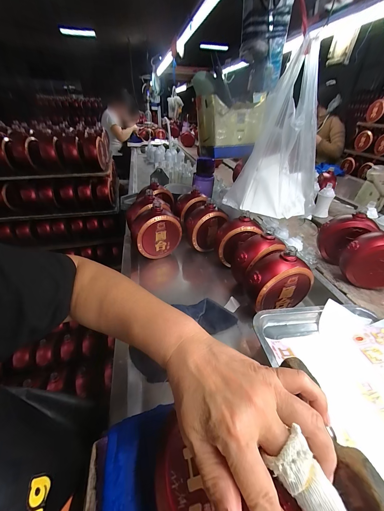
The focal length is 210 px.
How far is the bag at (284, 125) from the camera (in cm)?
46.8
